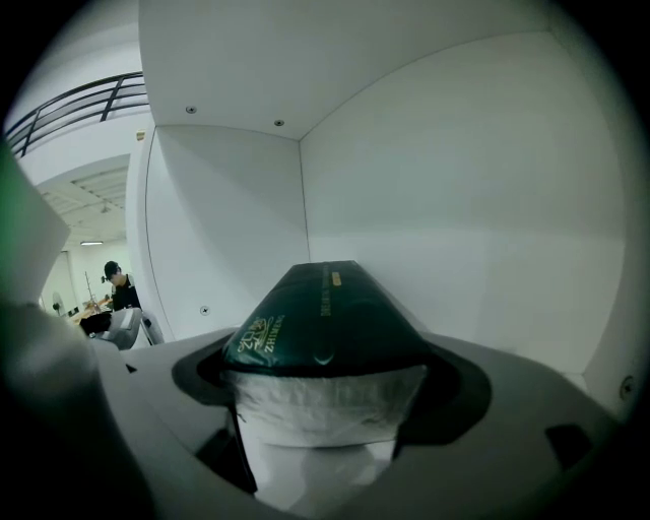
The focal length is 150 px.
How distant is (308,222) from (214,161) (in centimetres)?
16.9

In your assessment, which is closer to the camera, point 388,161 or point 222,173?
point 388,161

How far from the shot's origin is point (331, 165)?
19.2cm

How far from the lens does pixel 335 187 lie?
0.640 ft

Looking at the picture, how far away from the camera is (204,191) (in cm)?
16.0

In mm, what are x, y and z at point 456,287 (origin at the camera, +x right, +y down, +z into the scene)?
(111, 27, 107)

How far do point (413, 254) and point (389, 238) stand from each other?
3.0 cm

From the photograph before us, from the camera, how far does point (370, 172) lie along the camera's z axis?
15.1 centimetres

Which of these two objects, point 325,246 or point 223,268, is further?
point 325,246

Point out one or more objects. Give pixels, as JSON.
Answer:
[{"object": "pack", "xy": [325, 325]}]

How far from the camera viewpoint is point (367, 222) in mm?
168

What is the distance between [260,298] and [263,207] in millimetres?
136

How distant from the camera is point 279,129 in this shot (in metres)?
0.20

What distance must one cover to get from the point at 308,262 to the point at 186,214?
0.645 ft

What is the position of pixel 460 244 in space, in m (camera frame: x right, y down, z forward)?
(0.108, -0.010, 0.100)

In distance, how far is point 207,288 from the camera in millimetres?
171

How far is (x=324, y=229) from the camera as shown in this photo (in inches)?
8.98

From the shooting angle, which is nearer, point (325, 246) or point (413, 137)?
point (413, 137)
